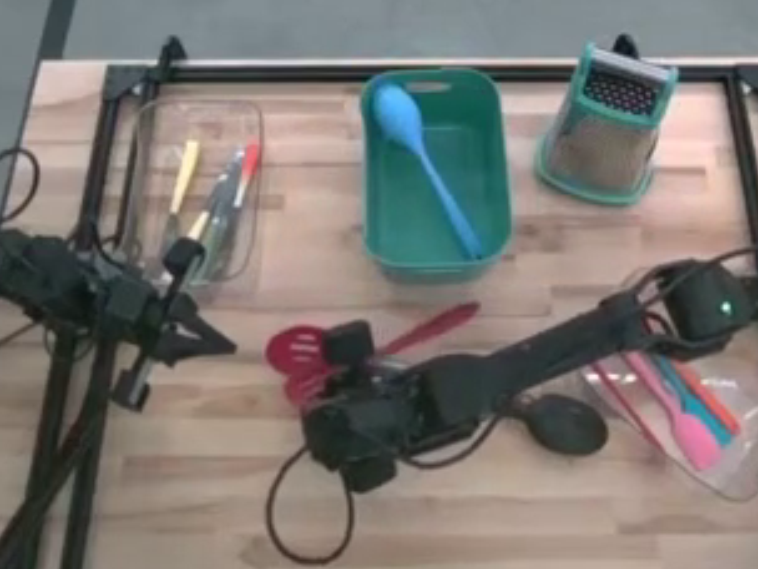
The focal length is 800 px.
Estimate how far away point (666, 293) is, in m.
0.758
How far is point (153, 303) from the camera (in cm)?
83.7
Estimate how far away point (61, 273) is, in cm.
76.9
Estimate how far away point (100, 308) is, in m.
0.831
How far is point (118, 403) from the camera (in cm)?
79.3
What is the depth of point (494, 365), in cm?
75.3
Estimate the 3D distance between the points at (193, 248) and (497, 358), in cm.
34.8
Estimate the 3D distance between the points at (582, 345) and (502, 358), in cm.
7.8
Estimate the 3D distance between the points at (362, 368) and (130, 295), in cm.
27.2
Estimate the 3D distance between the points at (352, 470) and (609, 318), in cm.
35.5
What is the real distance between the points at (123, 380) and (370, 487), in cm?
29.4
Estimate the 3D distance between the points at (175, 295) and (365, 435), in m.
0.264
